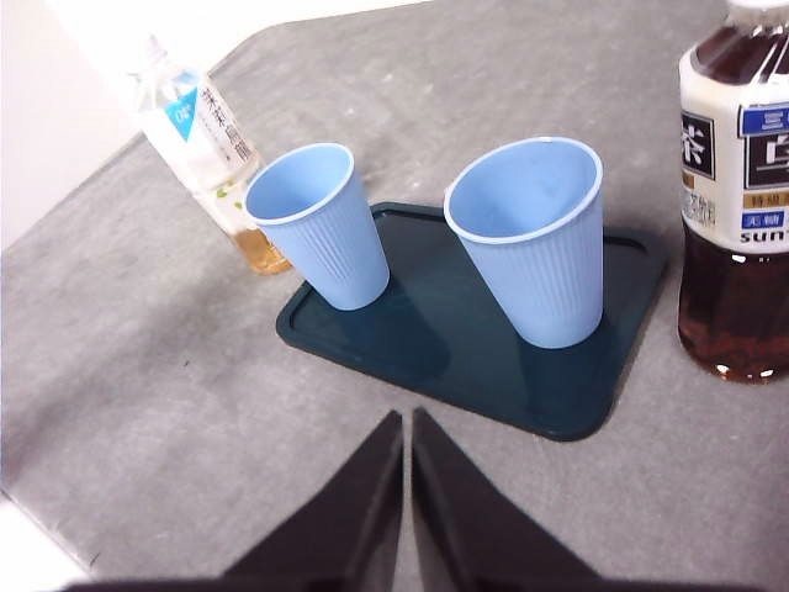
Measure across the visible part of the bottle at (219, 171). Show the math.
Actual size ≈ 19.7 cm
Endpoints: (142, 52), (283, 269)
Apparent size = sqrt((283 - 142)^2 + (269 - 52)^2) = 259 px
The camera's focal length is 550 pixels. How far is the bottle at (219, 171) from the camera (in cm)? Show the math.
Distance from the camera = focal length * actual size / apparent size = 550 * 19.7 / 259 = 41.8 cm
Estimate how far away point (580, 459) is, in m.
0.297
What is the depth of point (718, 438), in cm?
28.0
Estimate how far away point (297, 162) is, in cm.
40.4
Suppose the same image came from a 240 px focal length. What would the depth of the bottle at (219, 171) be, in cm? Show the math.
Distance from the camera = focal length * actual size / apparent size = 240 * 19.7 / 259 = 18.3 cm
